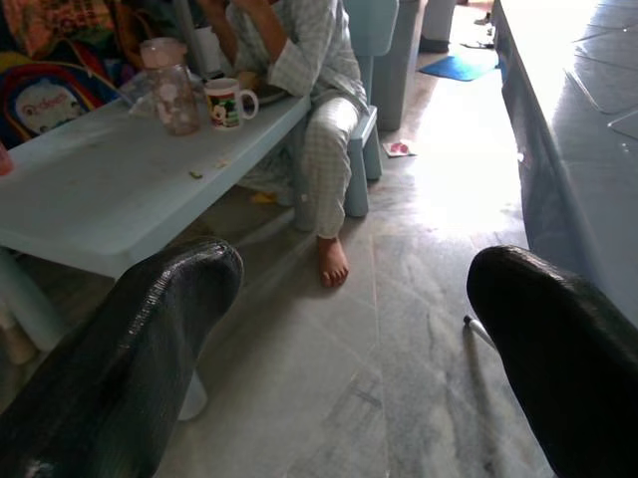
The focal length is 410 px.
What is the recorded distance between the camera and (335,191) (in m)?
1.093

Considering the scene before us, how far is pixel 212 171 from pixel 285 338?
0.492 meters

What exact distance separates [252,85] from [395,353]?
77.8 cm

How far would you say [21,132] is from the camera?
3.579 feet

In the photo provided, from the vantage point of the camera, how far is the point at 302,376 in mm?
977

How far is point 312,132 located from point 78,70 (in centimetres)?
72.2

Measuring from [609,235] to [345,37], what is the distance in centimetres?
113.6

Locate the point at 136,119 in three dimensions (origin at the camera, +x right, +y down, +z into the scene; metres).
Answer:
(-0.462, -0.290, 1.005)

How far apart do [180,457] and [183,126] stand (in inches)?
28.05

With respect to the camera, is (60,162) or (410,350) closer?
(60,162)

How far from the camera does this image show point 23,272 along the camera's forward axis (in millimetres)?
902

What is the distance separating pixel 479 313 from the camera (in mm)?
99

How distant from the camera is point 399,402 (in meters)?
0.918

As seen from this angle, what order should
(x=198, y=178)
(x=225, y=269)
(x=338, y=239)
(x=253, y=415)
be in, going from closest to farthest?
(x=225, y=269)
(x=198, y=178)
(x=253, y=415)
(x=338, y=239)

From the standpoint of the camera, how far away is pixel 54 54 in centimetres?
117.2

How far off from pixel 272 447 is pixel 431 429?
1.115 ft

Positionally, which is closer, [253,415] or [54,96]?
[253,415]

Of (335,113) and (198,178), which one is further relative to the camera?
(335,113)

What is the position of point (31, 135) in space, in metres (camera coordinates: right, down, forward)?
(-0.790, -0.274, 1.099)

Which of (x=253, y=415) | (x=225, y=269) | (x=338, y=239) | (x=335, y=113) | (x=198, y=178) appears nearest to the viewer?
(x=225, y=269)

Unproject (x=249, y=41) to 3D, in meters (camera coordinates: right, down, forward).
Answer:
(-0.194, -0.517, 1.073)

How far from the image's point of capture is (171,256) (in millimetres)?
79

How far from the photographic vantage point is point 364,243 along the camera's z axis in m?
1.328
